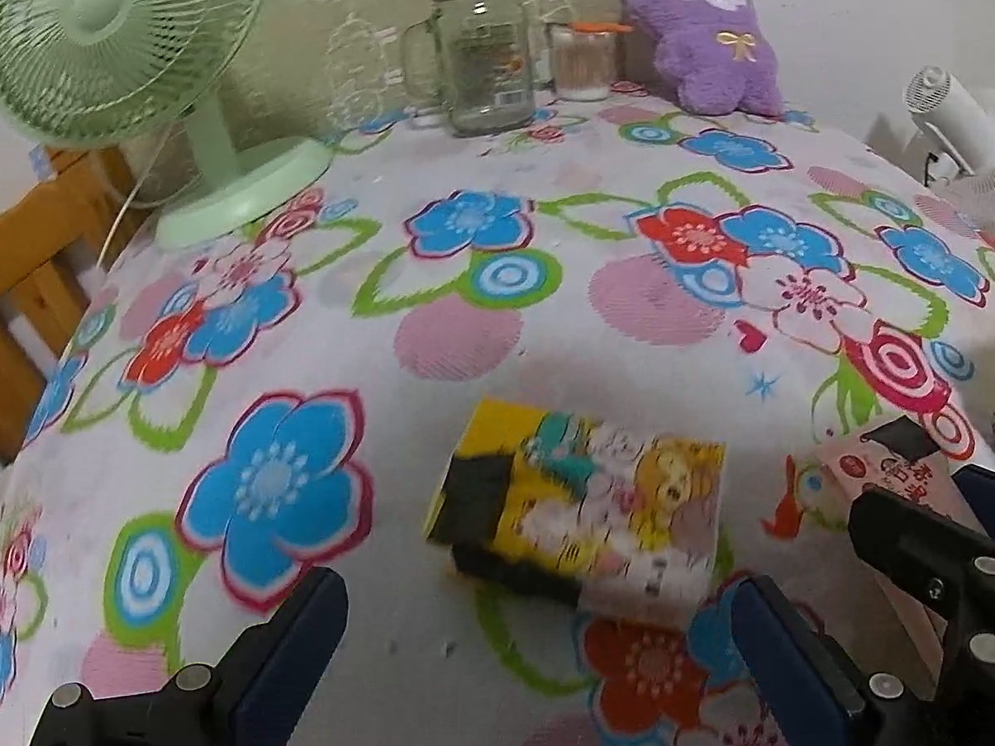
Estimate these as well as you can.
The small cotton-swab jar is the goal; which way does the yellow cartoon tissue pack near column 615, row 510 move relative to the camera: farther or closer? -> farther
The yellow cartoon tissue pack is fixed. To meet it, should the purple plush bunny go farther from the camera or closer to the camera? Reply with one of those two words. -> closer
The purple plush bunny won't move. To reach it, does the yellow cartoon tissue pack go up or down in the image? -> up
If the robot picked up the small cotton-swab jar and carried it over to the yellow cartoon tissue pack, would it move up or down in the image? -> down
